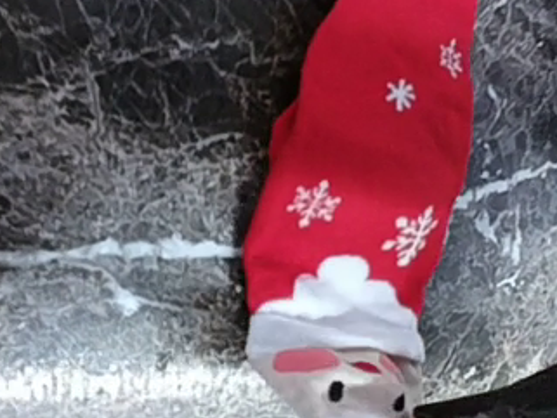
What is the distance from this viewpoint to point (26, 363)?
139mm

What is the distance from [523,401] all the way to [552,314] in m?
0.148

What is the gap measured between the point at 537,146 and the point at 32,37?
21.9 cm

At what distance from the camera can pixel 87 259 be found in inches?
5.70

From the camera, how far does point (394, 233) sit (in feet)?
0.616

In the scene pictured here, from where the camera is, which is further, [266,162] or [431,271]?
[431,271]

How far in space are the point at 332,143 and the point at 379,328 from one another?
60 mm

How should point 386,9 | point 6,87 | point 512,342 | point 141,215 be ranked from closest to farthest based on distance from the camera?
point 6,87
point 141,215
point 386,9
point 512,342

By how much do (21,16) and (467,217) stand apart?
0.585 ft

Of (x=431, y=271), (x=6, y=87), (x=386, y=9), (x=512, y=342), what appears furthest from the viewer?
(x=512, y=342)

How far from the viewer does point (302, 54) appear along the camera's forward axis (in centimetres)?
17.3

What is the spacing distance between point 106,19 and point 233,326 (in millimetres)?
92

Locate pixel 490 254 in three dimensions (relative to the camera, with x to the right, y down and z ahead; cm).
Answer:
(9.0, 2.1, 24.4)

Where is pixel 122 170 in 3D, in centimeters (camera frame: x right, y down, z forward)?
(-3.9, -0.9, 14.7)

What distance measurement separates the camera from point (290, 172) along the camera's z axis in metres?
0.166

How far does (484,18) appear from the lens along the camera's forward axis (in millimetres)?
221

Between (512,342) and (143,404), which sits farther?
(512,342)

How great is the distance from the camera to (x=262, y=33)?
0.535 feet

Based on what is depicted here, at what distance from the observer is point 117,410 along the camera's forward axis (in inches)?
6.09

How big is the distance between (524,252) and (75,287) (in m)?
0.202

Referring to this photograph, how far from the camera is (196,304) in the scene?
0.542ft

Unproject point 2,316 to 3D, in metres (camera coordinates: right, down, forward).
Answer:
(-0.067, 0.027, 0.134)

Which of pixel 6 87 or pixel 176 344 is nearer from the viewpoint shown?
pixel 6 87
